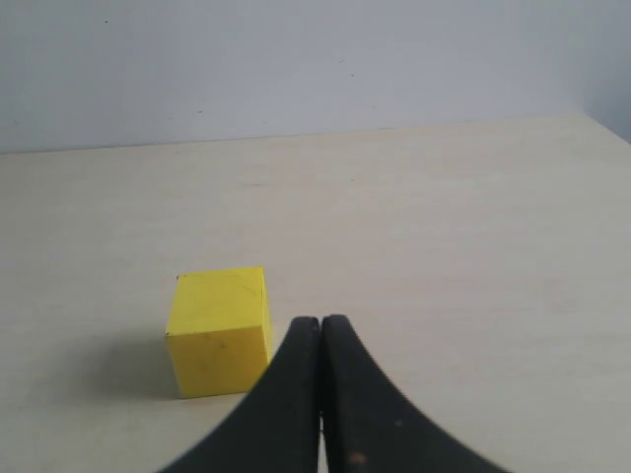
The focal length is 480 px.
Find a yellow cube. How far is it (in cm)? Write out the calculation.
Location: (219, 330)
Edge pixels: (212, 270), (225, 393)
Size in the image = √((225 - 212)² + (393 - 270)²) = 124 px
Actual size ≈ 7.9 cm
Depth = focal length × actual size / size in the image = 480 × 7.9 / 124 = 30.6 cm
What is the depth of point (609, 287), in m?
0.378
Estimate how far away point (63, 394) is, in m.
0.313
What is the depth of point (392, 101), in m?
0.648
